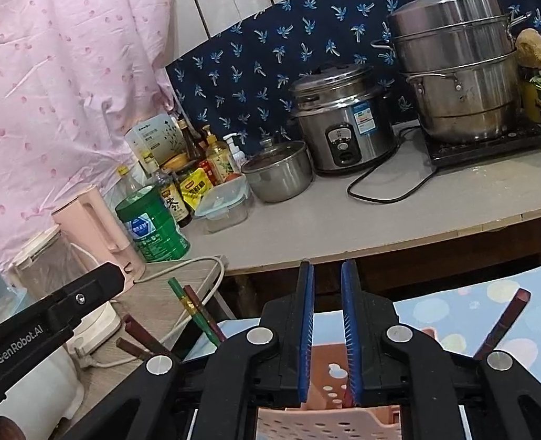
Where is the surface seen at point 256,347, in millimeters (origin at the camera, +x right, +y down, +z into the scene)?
(-4, 31, 76)

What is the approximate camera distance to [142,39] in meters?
0.948

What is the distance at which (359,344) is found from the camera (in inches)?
3.06

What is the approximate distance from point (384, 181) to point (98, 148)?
80.7cm

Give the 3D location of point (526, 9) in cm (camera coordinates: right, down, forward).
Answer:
(71.0, -60.1, 56.5)

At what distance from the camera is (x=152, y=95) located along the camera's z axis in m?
1.066

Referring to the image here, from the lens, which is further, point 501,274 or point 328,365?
point 501,274

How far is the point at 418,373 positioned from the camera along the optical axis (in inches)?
2.40

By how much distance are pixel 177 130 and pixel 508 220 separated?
111.1 cm

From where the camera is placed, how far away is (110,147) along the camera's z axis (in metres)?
0.927

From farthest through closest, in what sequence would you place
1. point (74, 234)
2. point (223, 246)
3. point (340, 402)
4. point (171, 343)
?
point (223, 246) > point (74, 234) > point (171, 343) > point (340, 402)

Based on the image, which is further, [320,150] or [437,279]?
[320,150]

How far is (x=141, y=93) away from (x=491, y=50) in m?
1.053

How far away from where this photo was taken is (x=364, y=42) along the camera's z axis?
0.846 meters

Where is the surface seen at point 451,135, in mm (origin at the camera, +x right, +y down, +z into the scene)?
(385, -180, 605)

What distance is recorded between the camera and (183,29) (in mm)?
1107

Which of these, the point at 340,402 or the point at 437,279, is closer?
the point at 340,402

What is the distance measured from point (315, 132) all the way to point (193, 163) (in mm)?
421

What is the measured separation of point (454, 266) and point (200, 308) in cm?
53.3

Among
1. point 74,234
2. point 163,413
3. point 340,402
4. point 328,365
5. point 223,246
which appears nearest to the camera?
point 163,413

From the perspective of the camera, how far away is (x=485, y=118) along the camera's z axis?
0.535 metres

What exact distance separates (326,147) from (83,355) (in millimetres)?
711

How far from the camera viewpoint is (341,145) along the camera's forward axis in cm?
76.0
